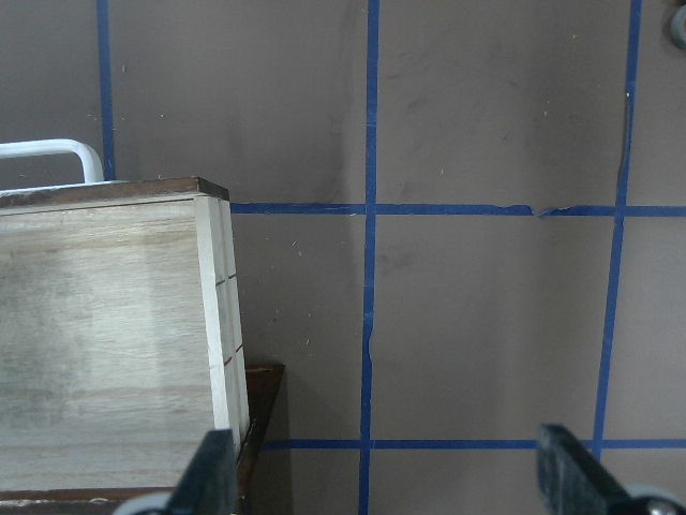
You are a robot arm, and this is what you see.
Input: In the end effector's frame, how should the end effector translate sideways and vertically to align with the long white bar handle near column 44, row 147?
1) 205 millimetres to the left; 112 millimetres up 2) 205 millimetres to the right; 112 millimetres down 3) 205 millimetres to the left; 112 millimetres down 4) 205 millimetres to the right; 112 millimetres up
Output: 1)
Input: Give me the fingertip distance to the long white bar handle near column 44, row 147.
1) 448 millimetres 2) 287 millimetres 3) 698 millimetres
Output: 2)
